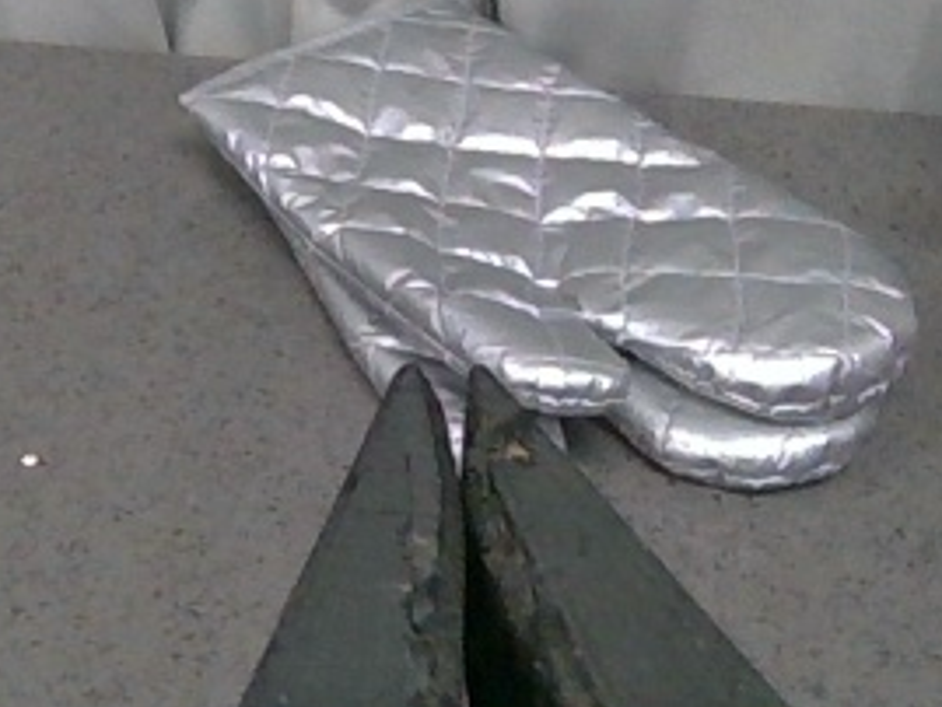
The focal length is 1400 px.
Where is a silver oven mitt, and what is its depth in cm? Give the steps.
Position in the image: (481, 208)
Edge pixels: (218, 77), (855, 444)
Size in pixels = √((855 - 218)² + (444 - 77)²) = 735 px
Physical size ≈ 27.4 cm
Distance from the camera = focal length · physical size / size in pixels = 1400 · 27.4 / 735 = 52.2 cm
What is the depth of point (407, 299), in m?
0.464
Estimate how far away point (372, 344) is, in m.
0.484
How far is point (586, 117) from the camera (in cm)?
55.5
